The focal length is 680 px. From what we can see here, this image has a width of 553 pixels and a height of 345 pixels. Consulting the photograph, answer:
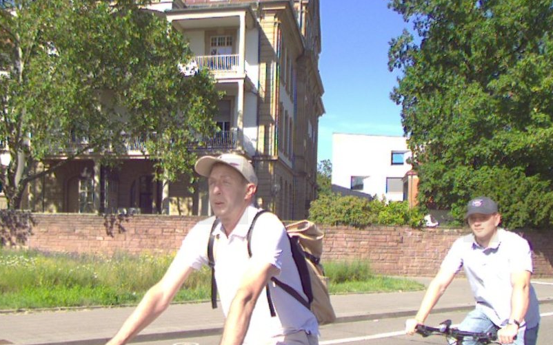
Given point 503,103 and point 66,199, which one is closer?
point 503,103

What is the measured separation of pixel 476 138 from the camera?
39.3 metres

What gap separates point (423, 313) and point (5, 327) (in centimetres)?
781

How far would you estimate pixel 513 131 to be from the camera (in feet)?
114

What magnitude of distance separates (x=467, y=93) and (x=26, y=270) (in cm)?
2581

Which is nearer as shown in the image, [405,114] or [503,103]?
[503,103]

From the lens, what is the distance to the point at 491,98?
3531cm

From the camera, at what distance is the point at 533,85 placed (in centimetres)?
3462

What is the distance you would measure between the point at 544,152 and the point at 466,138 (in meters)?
3.67

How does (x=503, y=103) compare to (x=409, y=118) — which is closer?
(x=503, y=103)

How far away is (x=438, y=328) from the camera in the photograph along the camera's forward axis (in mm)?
4288

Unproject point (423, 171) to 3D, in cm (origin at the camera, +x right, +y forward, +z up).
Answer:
(1279, 6367, -10)

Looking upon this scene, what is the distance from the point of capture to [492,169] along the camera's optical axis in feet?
116

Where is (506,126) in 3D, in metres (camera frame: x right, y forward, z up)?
(11.17, 36.33, 2.06)

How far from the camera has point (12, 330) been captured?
989cm

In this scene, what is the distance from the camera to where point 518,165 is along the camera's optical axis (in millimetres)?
34588

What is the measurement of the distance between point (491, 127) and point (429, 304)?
1317 inches

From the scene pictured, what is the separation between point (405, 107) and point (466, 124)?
5.50 metres

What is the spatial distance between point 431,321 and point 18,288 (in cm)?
1147

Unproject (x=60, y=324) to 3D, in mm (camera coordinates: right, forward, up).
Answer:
(-3560, 10761, -2408)

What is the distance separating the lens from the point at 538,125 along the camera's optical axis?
1397 inches
